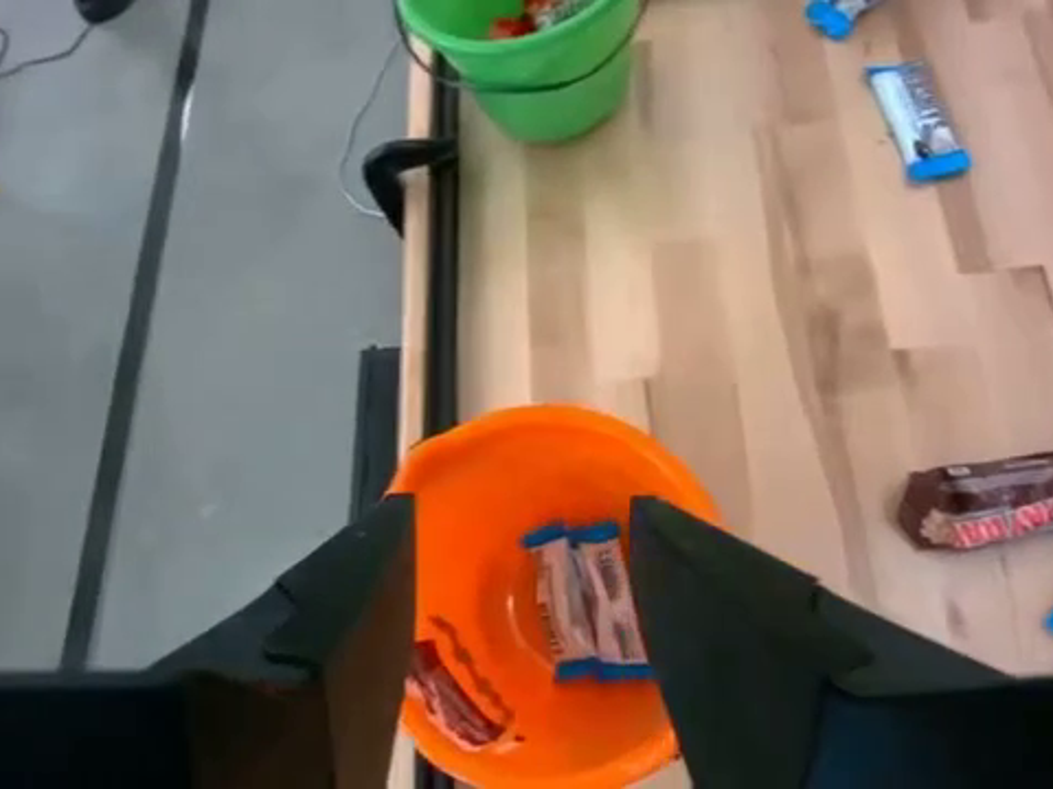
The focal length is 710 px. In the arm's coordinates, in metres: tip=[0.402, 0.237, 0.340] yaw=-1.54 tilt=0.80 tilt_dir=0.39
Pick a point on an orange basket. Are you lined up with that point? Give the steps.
Orange basket: pixel (545, 463)
Spot straight below the gripper: (683, 645)
Offset right in the image ≈ -0.054 m
Offset up in the image ≈ 0.088 m
Image right, in the arm's axes = (cos(yaw), sin(yaw)) = (cos(-1.54), sin(-1.54)) = (0.031, -1.000)
Image up, in the arm's axes = (-sin(yaw), cos(yaw)) = (1.000, 0.031)
Move = offset right × image right + offset up × image up = -0.054 × (0.031, -1.000) + 0.088 × (1.000, 0.031) = (0.086, 0.057) m
Target = tip + move = (0.402, 0.237) + (0.086, 0.057) = (0.488, 0.294) m
Distance to move = √(0.086² + 0.057²) = 0.103 m
Lined up (within 0.02 m)? 0.103 ≥ 0.02, so no
